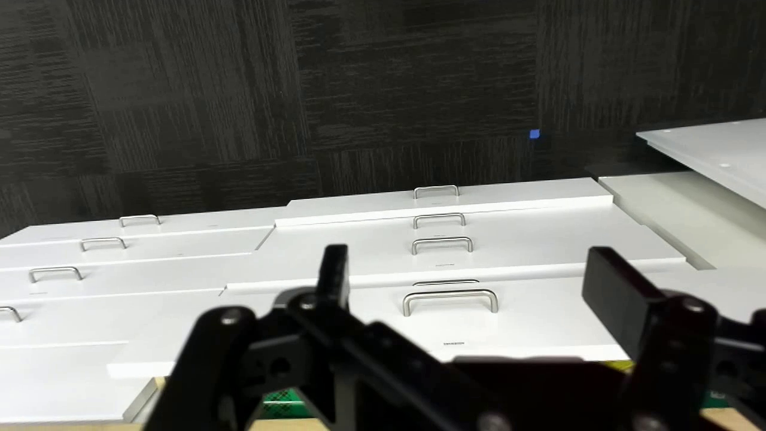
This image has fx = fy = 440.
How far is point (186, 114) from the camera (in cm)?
123.6
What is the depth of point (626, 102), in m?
1.136
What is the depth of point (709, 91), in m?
1.113
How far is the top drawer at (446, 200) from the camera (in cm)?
104.2
